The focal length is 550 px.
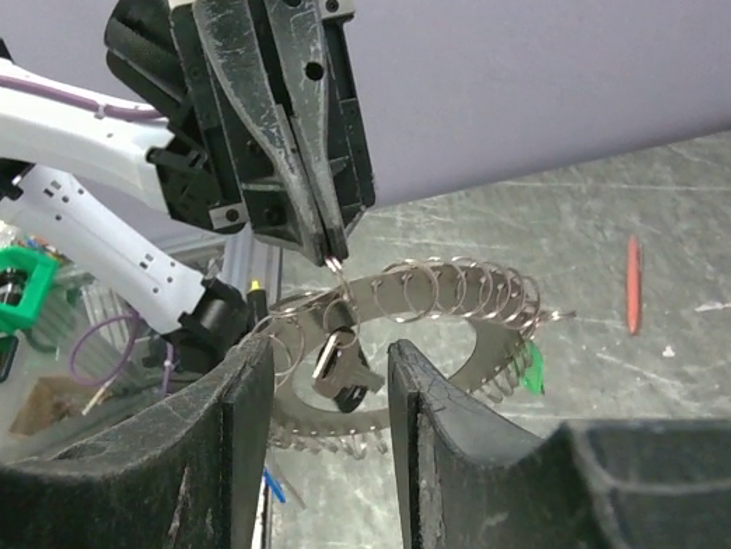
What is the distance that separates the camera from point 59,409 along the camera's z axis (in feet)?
2.360

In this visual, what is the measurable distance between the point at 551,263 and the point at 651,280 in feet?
0.371

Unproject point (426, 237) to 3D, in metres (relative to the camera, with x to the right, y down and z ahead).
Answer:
(0.084, -0.051, 0.768)

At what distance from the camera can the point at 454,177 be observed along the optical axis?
33.06 inches

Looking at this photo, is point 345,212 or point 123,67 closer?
point 345,212

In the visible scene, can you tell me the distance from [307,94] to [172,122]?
156 millimetres

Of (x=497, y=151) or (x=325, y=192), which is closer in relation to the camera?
(x=325, y=192)

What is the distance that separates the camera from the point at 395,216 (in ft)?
2.662

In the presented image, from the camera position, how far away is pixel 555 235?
0.716m

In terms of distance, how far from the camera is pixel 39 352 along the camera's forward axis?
800mm

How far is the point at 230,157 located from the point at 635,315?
1.692ft

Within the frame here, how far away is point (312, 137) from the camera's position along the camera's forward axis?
20.2 centimetres

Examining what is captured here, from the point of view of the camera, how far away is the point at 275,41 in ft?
0.720

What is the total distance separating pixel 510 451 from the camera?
0.067m

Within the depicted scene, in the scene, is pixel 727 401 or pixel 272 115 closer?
pixel 272 115

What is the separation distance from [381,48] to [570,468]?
0.713m

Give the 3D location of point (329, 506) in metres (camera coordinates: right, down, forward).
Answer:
(-0.036, 0.234, 0.551)
